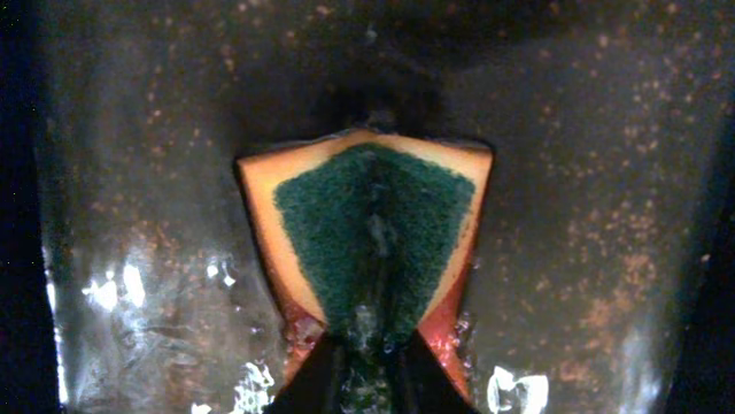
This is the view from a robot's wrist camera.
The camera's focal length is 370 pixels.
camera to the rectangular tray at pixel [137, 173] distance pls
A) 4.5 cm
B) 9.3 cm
B
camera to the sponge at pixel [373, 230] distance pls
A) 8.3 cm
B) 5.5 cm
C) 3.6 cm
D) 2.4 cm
A
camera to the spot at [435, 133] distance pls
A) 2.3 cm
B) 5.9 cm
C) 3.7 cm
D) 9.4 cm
D
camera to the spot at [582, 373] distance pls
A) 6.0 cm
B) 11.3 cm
B
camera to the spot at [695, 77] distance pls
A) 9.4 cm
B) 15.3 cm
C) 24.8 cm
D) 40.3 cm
A
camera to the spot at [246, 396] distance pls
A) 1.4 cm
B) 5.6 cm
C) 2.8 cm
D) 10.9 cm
D
